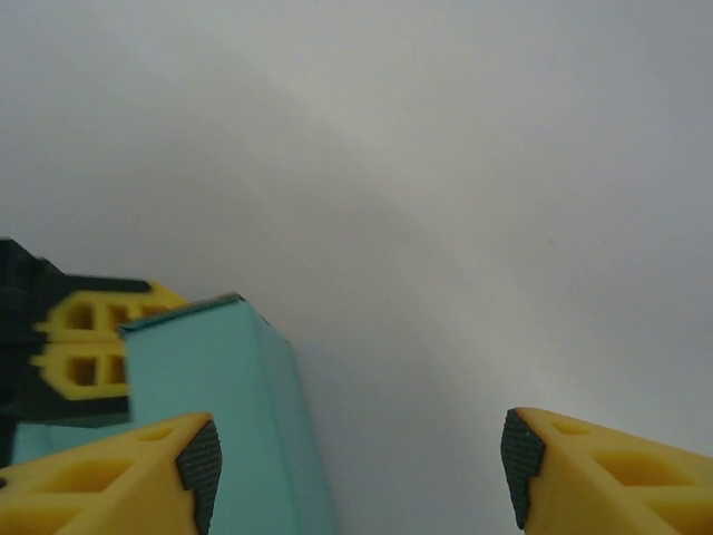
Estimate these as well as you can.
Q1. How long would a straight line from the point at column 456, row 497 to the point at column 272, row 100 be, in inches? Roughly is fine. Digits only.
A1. 9

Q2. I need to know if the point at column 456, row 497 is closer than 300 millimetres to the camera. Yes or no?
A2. yes

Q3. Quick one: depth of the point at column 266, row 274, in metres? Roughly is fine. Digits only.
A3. 0.24

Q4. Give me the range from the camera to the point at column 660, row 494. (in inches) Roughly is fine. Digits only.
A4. 2

